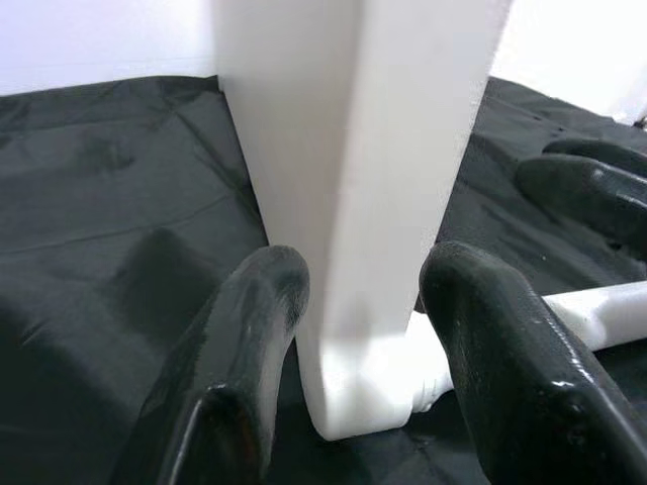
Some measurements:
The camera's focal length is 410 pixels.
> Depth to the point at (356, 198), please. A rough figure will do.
5 in
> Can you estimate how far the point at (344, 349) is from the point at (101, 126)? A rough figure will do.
15 in
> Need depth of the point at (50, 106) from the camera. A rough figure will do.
18 in
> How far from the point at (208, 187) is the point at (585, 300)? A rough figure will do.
11 in
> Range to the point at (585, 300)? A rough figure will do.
9 in
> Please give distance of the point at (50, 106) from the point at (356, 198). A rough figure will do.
19 in
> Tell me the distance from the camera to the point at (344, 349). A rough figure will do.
6 in
